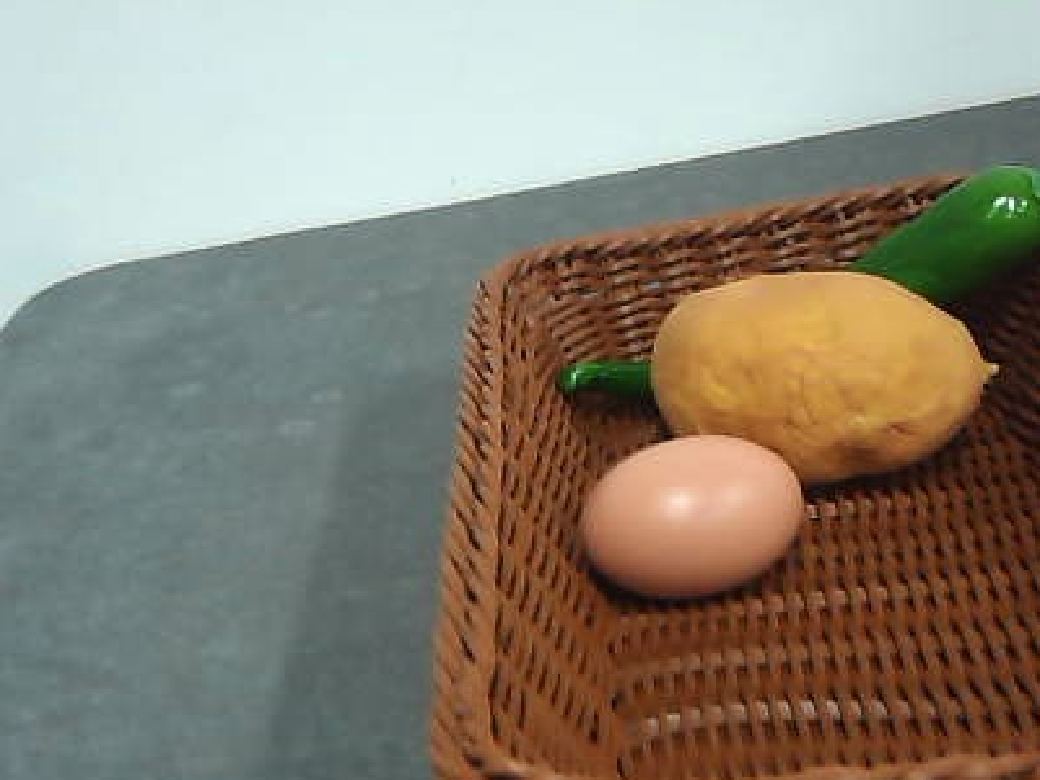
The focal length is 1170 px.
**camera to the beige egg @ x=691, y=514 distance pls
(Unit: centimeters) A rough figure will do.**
30 centimeters.

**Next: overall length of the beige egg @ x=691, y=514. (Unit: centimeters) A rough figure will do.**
6 centimeters.

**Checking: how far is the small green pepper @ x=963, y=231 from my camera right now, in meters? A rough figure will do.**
0.36 meters.

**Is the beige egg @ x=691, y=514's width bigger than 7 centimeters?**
No.

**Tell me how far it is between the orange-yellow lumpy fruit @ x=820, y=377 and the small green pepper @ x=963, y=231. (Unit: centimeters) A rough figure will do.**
9 centimeters.

